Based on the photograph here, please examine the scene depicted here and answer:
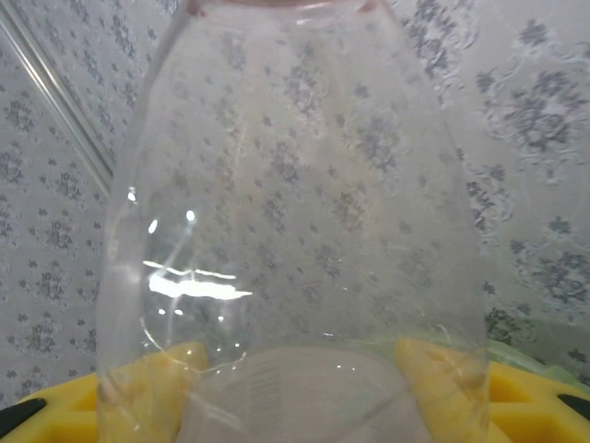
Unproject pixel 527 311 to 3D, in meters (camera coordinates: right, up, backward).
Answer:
(0.197, -0.076, -0.303)

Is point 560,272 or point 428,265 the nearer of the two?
point 428,265

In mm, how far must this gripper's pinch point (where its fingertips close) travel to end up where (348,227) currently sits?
157

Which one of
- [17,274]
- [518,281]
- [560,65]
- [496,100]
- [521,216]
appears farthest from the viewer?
[17,274]

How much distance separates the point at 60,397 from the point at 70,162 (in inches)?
26.87

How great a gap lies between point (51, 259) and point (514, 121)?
0.687m

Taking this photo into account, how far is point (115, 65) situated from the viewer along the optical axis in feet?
1.578

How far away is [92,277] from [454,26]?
2.210 ft

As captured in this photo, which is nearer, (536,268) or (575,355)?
(536,268)

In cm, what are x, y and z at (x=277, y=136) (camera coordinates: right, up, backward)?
(-1.3, 6.2, -26.0)

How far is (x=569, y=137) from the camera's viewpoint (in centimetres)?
21.9

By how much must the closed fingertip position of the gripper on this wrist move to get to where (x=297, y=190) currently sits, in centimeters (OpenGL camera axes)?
(0.0, 5.8, -16.3)

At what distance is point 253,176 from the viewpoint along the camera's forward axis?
264 mm

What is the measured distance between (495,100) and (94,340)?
72.1cm

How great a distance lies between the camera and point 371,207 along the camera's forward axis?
235 mm

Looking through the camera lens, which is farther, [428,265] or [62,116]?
[62,116]

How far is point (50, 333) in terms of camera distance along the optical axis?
0.604 m

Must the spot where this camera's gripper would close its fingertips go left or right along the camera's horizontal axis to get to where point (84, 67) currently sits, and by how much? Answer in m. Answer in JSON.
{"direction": "left", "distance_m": 0.320}

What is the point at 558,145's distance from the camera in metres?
0.225

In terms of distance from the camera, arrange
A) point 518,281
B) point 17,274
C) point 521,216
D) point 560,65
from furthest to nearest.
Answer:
point 17,274 → point 518,281 → point 521,216 → point 560,65

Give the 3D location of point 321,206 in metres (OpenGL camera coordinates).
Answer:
(0.017, 0.011, -0.250)

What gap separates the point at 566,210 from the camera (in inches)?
9.54

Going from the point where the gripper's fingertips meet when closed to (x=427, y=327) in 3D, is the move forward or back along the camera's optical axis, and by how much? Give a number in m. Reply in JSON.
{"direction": "forward", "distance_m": 0.135}

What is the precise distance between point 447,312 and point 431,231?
54 mm

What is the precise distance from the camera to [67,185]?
628 mm

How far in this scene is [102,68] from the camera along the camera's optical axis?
19.93 inches

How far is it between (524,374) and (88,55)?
0.617 m
